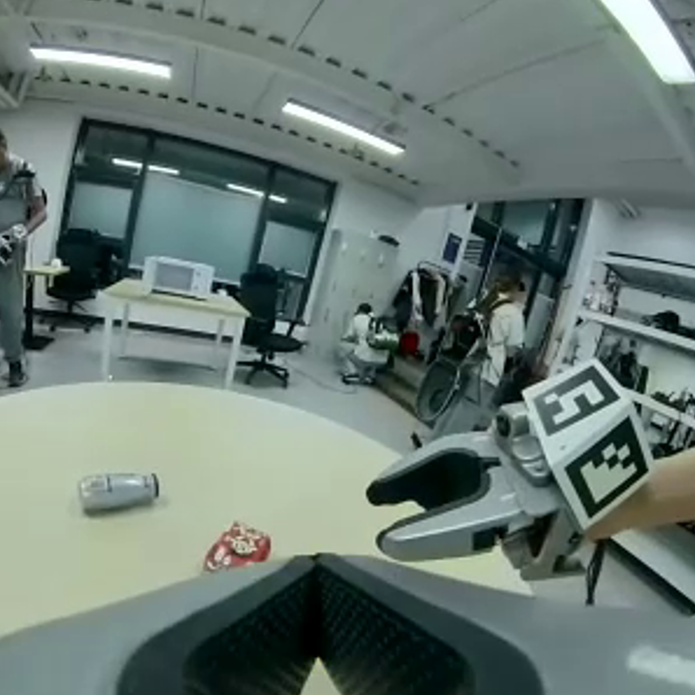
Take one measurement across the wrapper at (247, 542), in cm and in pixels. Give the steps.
Physical size ≈ 7.2 cm
Opposite edges: (210, 549), (270, 539)
Apparent size = √((270 - 210)² + (549 - 539)²) = 61 px
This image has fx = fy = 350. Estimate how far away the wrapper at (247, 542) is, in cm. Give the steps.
Distance from the camera = focal length · physical size / apparent size = 350 · 7.2 / 61 = 41.3 cm
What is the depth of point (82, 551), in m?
0.342
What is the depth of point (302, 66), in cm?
213.9
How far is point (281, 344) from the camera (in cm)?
338.2
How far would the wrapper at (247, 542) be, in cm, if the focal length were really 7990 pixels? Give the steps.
Distance from the camera = focal length · physical size / apparent size = 7990 · 7.2 / 61 = 943.1 cm
